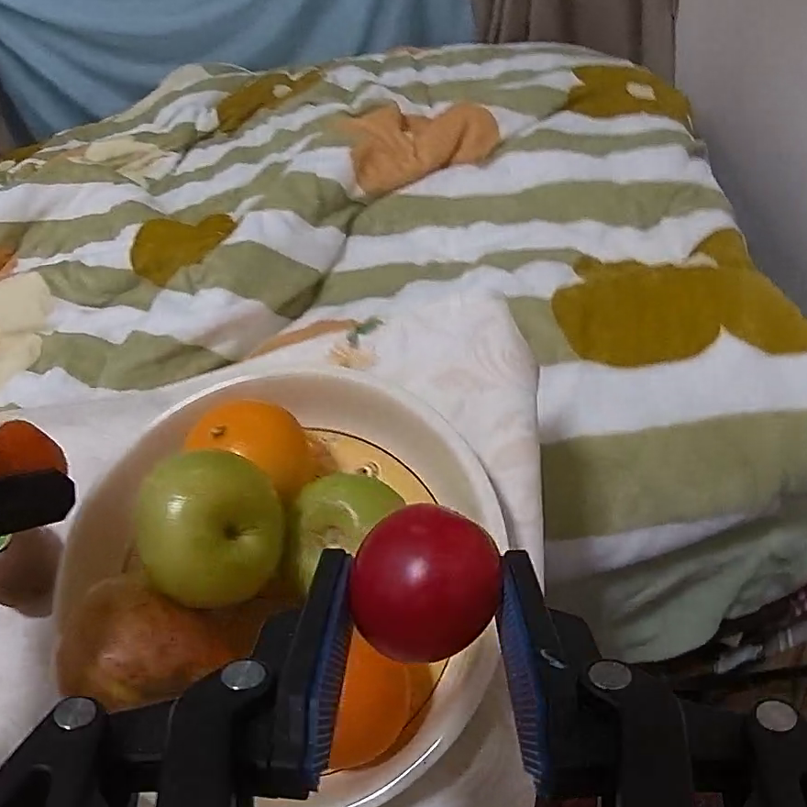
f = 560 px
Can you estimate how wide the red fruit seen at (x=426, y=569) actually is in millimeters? About 30 mm.
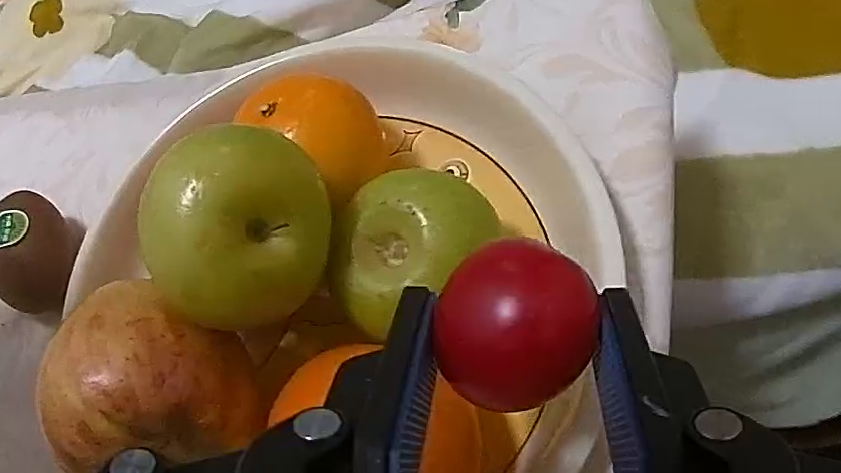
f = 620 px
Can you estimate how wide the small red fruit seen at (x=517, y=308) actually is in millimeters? About 29 mm.
